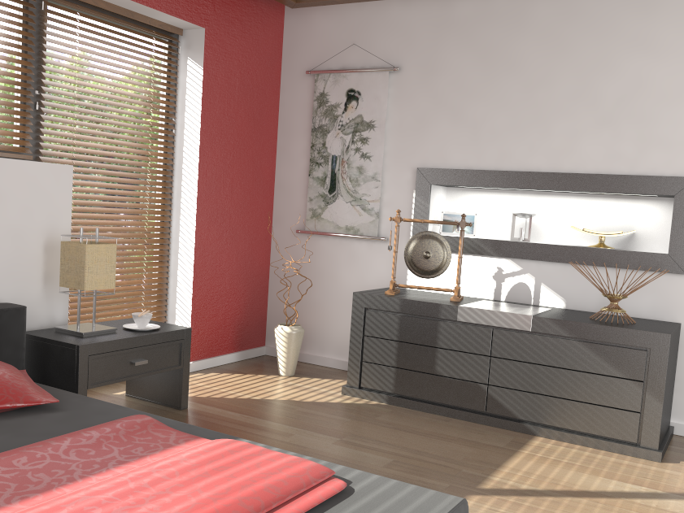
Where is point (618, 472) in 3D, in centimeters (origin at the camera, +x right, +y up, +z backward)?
(123, -96, -316)

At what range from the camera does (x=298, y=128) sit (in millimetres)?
5009

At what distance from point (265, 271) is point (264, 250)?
15 cm

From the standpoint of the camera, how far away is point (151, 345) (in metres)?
3.46

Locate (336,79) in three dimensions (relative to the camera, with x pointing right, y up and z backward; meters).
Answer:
(-0.04, 1.18, -4.83)

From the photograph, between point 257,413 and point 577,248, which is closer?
point 257,413

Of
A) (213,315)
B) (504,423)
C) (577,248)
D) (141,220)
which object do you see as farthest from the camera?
(213,315)

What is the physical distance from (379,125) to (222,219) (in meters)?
1.18

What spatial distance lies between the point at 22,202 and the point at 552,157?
9.20 ft

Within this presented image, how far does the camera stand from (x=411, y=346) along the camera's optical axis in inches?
157

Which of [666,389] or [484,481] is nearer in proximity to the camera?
[484,481]

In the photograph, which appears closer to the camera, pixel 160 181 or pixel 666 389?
pixel 666 389

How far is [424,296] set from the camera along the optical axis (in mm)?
4204

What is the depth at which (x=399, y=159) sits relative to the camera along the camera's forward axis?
462 centimetres

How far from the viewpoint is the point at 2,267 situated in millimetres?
3234

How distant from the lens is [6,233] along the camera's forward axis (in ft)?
10.6

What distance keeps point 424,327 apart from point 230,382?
4.04 feet

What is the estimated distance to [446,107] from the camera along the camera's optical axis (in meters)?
4.46

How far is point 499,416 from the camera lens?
3.77 meters

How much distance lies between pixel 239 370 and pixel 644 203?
2.66 m

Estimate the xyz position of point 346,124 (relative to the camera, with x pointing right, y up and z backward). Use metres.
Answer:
(0.03, 0.87, -4.80)

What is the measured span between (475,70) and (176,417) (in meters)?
2.63

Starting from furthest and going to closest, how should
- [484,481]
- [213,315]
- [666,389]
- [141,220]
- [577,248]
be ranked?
[213,315] > [141,220] > [577,248] > [666,389] > [484,481]
